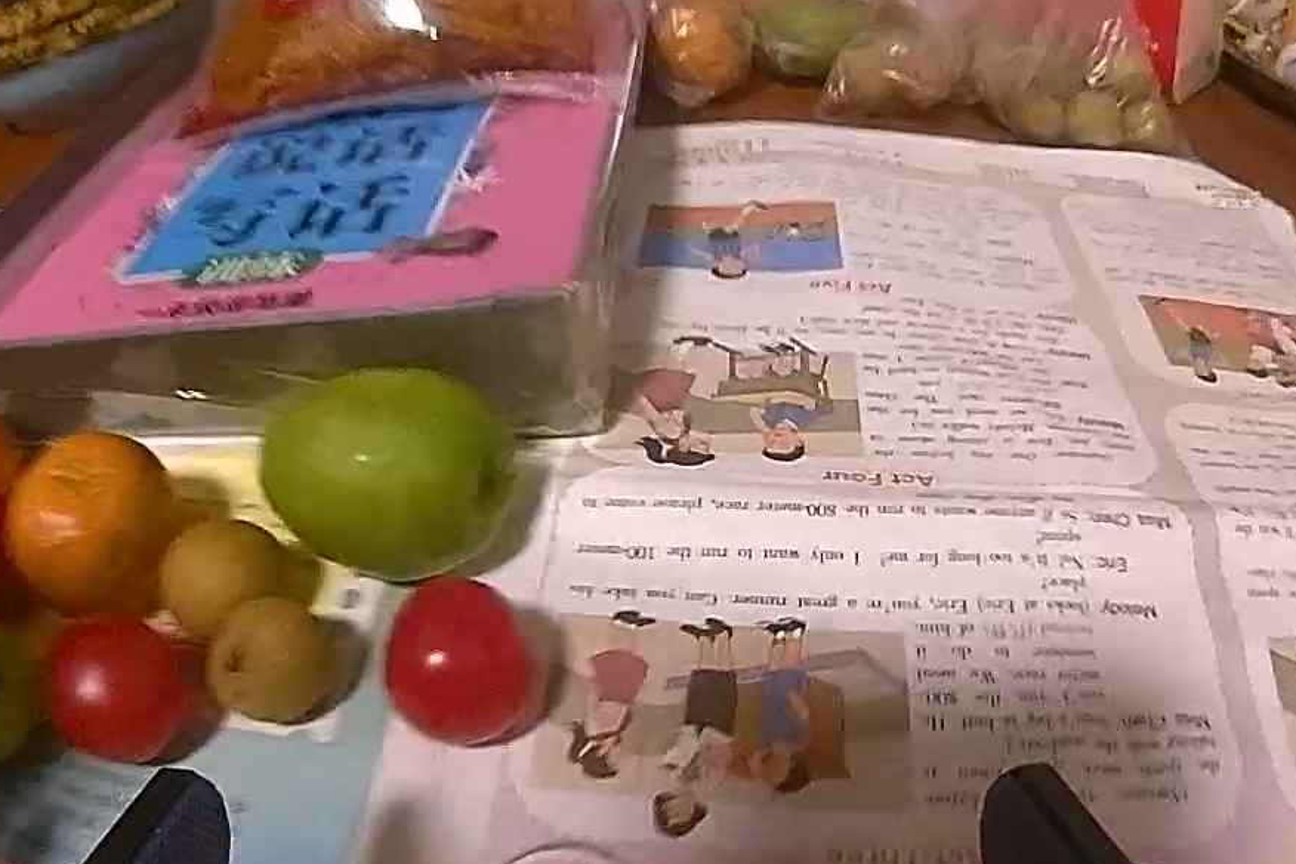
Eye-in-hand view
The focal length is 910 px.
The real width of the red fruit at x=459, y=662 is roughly 1.0 in.
